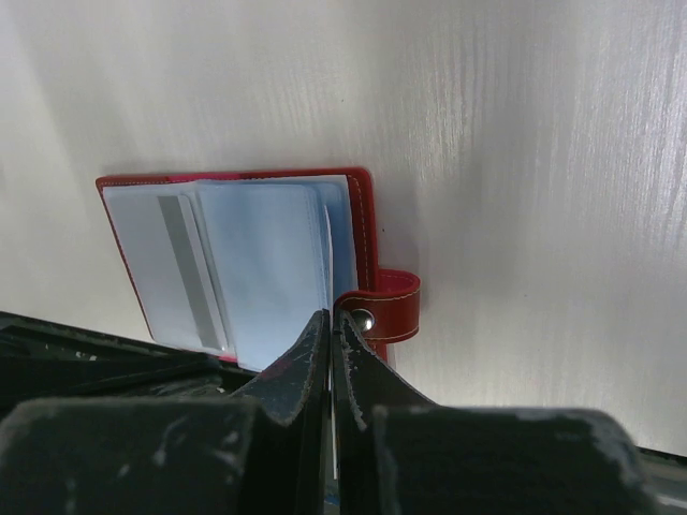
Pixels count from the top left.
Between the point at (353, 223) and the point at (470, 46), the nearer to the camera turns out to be the point at (470, 46).
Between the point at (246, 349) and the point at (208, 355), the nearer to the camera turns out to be the point at (208, 355).
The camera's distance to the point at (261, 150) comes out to 17.1cm.
